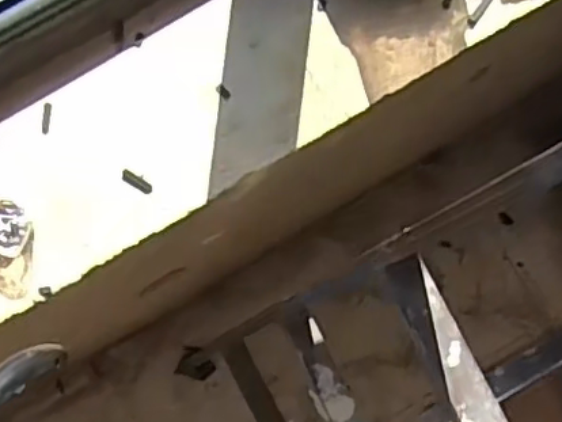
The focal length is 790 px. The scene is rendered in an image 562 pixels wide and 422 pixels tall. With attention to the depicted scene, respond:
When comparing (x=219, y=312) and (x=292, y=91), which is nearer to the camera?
(x=292, y=91)

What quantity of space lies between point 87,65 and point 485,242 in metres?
0.982

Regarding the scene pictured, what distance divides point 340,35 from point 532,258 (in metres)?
0.898

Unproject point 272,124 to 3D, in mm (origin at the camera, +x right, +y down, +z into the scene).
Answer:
(-9, -89, 826)

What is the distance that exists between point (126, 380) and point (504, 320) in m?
0.778

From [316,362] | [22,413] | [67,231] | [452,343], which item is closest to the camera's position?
[452,343]

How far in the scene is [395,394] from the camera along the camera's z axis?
5.142ft

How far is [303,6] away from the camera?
0.845 m

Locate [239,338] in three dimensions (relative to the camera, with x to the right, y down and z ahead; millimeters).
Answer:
(-65, 199, 1218)

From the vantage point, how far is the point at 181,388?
155.1cm

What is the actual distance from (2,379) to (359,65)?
500 mm

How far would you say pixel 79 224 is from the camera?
0.801m

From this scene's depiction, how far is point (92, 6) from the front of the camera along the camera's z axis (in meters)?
0.813

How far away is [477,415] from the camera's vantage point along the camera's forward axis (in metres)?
0.680

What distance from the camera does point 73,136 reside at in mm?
817

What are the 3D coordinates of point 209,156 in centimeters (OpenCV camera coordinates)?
(-7.4, -5.5, 81.8)

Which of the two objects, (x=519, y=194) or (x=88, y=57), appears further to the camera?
(x=519, y=194)

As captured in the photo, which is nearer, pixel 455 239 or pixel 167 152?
pixel 167 152

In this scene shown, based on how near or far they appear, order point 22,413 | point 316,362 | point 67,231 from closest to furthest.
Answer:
point 67,231
point 316,362
point 22,413

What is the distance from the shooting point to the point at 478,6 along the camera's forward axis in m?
0.856

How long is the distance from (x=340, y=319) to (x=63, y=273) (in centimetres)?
86.7

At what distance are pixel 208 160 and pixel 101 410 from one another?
889 mm

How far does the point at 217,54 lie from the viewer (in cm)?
83.3
